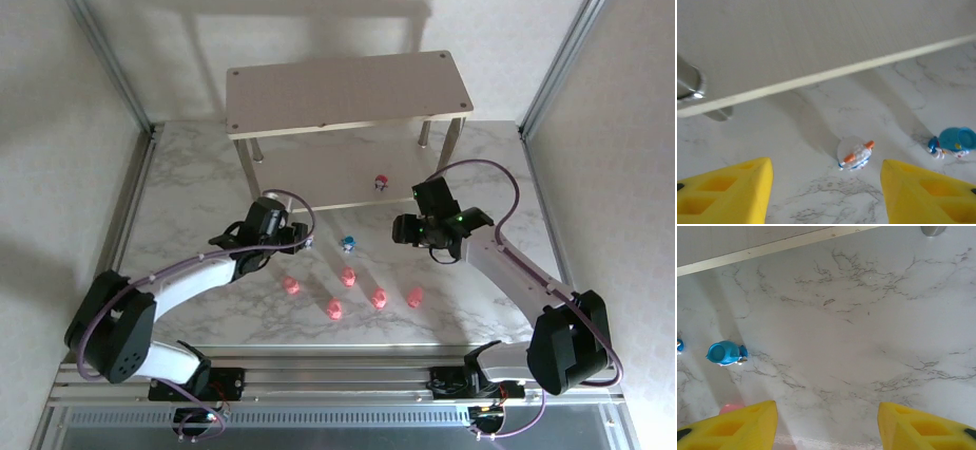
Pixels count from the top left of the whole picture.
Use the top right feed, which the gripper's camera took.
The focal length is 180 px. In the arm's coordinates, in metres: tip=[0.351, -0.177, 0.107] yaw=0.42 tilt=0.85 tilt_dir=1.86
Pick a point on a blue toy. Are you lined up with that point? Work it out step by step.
Blue toy: at (955, 139)
Where the gripper would land if lowered straight down: (813, 170)
Error right in the picture ~ 0.129 m
Error up in the picture ~ 0.028 m
Picture right, in the arm's axes = (cos(yaw), sin(yaw)) = (cos(0.42), sin(0.42)) = (0.913, 0.408)
Picture up, in the arm's axes = (-sin(yaw), cos(yaw)) = (-0.408, 0.913)
Move = error right * picture right + error up * picture up = 0.129 * (0.913, 0.408) + 0.028 * (-0.408, 0.913) = (0.106, 0.078) m
Goal = tip + move = (0.351, -0.177) + (0.106, 0.078) = (0.457, -0.099) m
Length of the move = sqrt(0.106**2 + 0.078**2) = 0.132 m
Lined up (within 0.02 m)? 0.132 >= 0.02, so no
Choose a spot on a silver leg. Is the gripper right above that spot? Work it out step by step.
Silver leg: at (688, 84)
Where the gripper would land if lowered straight down: (813, 170)
Error right in the picture ~ -0.092 m
Error up in the picture ~ 0.053 m
Picture right, in the arm's axes = (cos(yaw), sin(yaw)) = (cos(0.42), sin(0.42)) = (0.913, 0.408)
Picture up, in the arm's axes = (-sin(yaw), cos(yaw)) = (-0.408, 0.913)
Move = error right * picture right + error up * picture up = -0.092 * (0.913, 0.408) + 0.053 * (-0.408, 0.913) = (-0.106, 0.011) m
Goal = tip + move = (0.351, -0.177) + (-0.106, 0.011) = (0.245, -0.166) m
Length of the move = sqrt((-0.106)**2 + 0.011**2) = 0.107 m
Lined up (within 0.02 m)? 0.107 >= 0.02, so no
